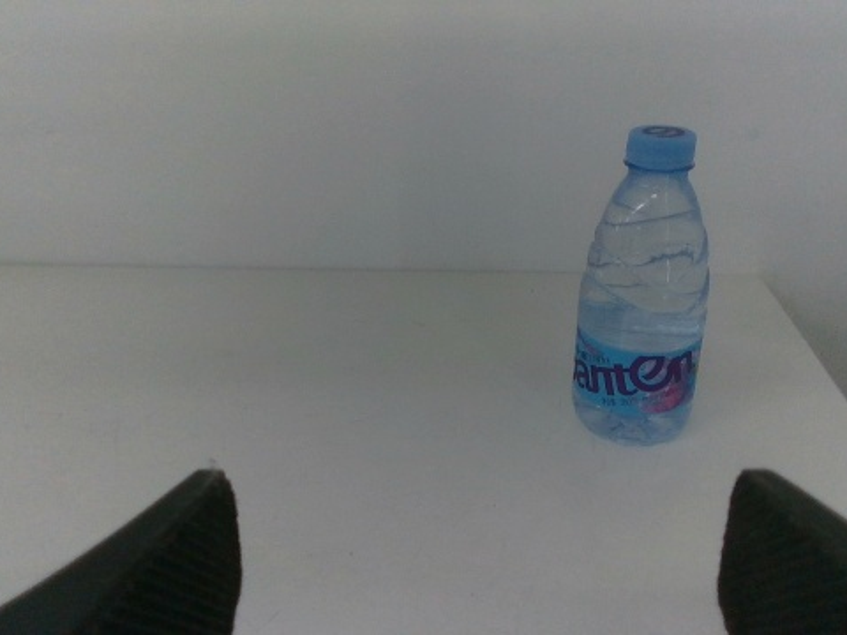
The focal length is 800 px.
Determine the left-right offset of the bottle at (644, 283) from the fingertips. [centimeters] Right: 9.6 centimeters.
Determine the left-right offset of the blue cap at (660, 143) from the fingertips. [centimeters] Right: 9.7 centimeters.
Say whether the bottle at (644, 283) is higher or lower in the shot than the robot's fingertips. Higher.
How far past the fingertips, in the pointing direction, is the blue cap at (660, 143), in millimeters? 283 millimeters.
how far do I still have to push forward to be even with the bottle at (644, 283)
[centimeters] 28.3 centimeters.
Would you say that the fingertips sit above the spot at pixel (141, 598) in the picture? Yes.
